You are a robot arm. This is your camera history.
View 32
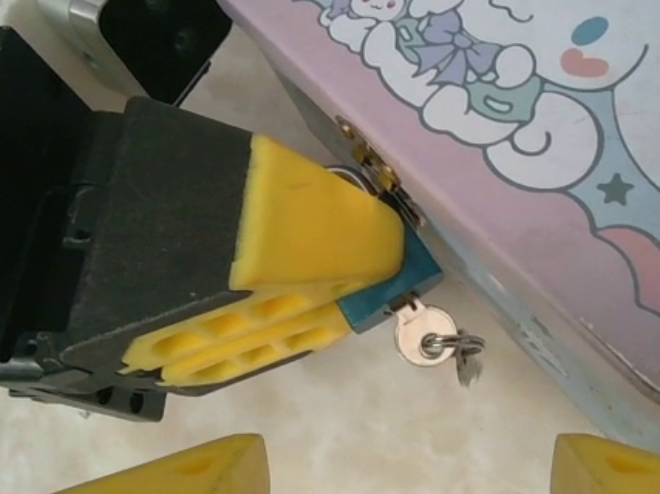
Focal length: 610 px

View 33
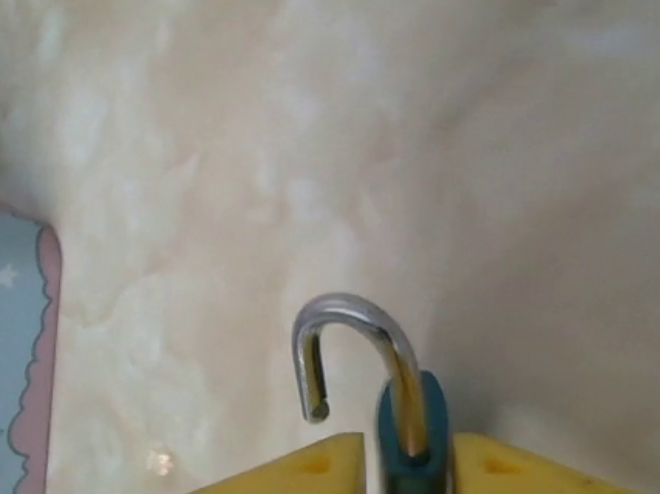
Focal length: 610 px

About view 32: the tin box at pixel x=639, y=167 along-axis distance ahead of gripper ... 32 mm
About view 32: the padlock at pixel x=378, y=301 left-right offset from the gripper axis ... left by 7 mm
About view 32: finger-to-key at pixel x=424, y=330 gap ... 48 mm
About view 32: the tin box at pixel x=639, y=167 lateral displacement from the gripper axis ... right by 40 mm
